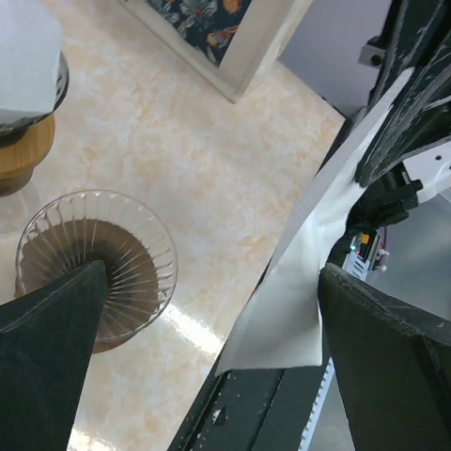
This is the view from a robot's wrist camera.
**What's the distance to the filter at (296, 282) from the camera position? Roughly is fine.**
Close to 0.14 m.

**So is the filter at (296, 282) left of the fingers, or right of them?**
Right, I think.

